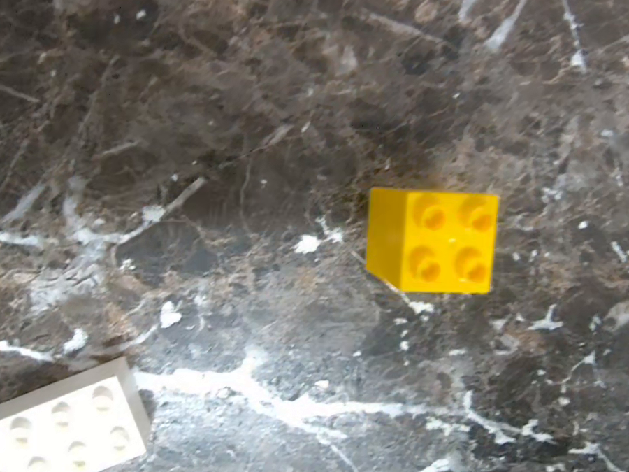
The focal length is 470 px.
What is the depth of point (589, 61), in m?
0.191
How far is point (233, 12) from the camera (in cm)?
17.9
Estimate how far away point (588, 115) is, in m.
0.194
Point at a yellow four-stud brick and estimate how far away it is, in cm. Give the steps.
Position in the image: (432, 242)
Edges: (428, 293), (434, 191)
Size in pixels = √((434 - 428)² + (293 - 191)²) = 102 px
Actual size ≈ 3.2 cm
Distance = focal length · actual size / size in pixels = 470 · 3.2 / 102 = 14.7 cm
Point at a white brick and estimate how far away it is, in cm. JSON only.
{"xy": [57, 429], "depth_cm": 17.7}
